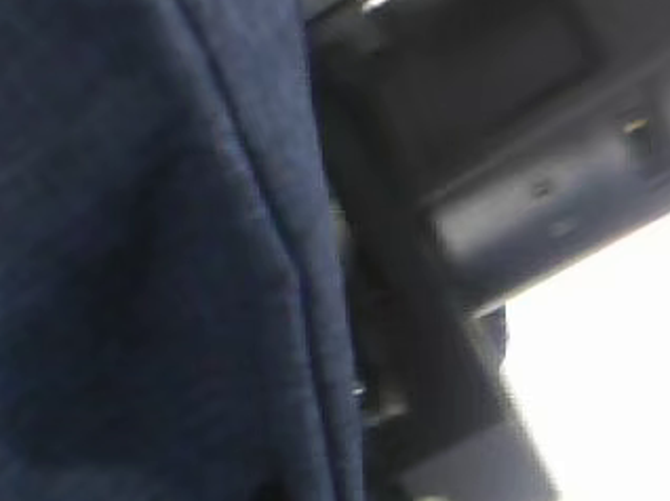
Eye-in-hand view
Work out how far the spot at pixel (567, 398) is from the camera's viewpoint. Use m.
0.326m
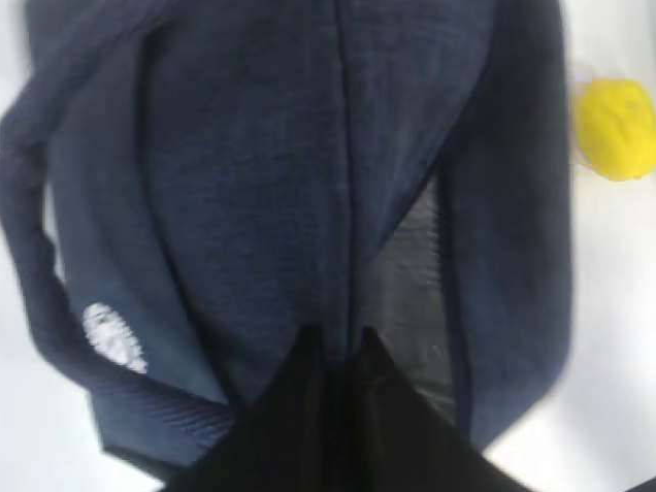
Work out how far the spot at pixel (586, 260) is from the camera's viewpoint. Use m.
0.356m
